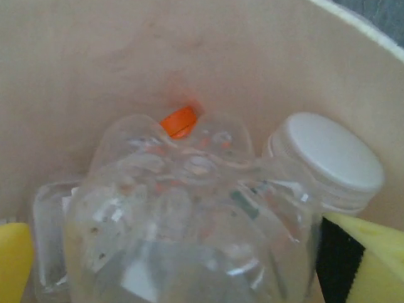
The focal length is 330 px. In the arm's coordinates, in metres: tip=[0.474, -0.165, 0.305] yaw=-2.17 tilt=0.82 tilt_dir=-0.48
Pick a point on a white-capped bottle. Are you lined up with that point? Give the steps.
White-capped bottle: at (328, 158)
Going straight down, the gripper lands at: (169, 229)
Gap right in the image ≈ 0.051 m
Gap up in the image ≈ 0.021 m
Image right, in the arm's axes = (cos(yaw), sin(yaw)) = (cos(-2.17), sin(-2.17)) = (-0.564, -0.826)
Image up, in the arm's axes = (-sin(yaw), cos(yaw)) = (0.826, -0.564)
Move = gap right * image right + gap up * image up = 0.051 * (-0.564, -0.826) + 0.021 * (0.826, -0.564) = (-0.011, -0.054) m
Target = tip + move = (0.474, -0.165) + (-0.011, -0.054) = (0.463, -0.219) m
Length of the move = sqrt((-0.011)^2 + (-0.054)^2) = 0.055 m
Lined up (within 0.02 m)? 0.055 >= 0.02, so no
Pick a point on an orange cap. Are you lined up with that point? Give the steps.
Orange cap: at (179, 123)
Going straight down, the gripper lands at: (169, 229)
Gap right in the image ≈ -0.008 m, ignoring height (the point only appears right of the landing spot because of the viewpoint)
Gap up in the image ≈ 0.068 m
Image right, in the arm's axes = (cos(yaw), sin(yaw)) = (cos(-2.17), sin(-2.17)) = (-0.564, -0.826)
Image up, in the arm's axes = (-sin(yaw), cos(yaw)) = (0.826, -0.564)
Move = gap right * image right + gap up * image up = -0.008 * (-0.564, -0.826) + 0.068 * (0.826, -0.564) = (0.061, -0.032) m
Target = tip + move = (0.474, -0.165) + (0.061, -0.032) = (0.535, -0.197) m
Length of the move = sqrt(0.061^2 + (-0.032)^2) = 0.069 m
Lined up (within 0.02 m)? 0.069 >= 0.02, so no
